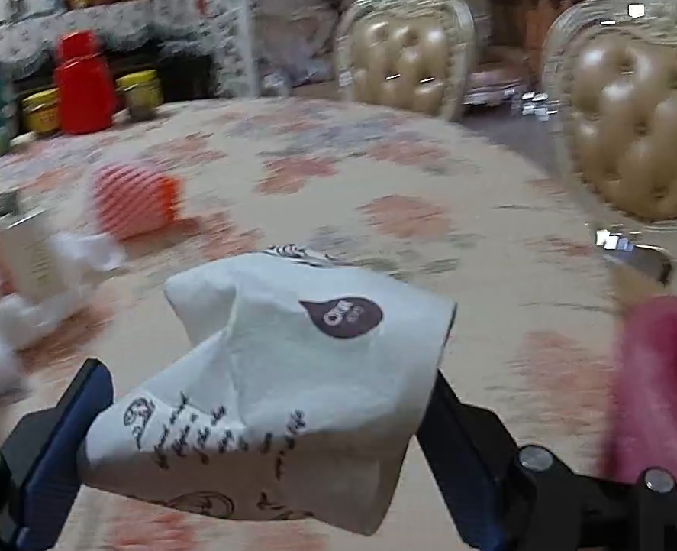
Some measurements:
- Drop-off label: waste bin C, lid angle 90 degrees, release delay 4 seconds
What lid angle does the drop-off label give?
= 90 degrees
- What's the depth of the crumpled white printed paper bag at <285, 400> in this frame? Use mm.
= 75
- how far away is point <248, 34> from the camera in this shot
Use mm.
= 2358
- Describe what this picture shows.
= A gripper holds a crumpled, printed paper item over a round table, with jars and other items on the table and padded chairs behind it.
- Measure the crumpled white printed paper bag at <285, 400> to the red jug at <82, 95>, straight line. Use mm.
= 1045
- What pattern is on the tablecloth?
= It has a floral pattern on a pale background.
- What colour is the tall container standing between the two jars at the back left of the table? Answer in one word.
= Red
- Distance of the red jug at <82, 95> from the lens? Use mm.
= 866
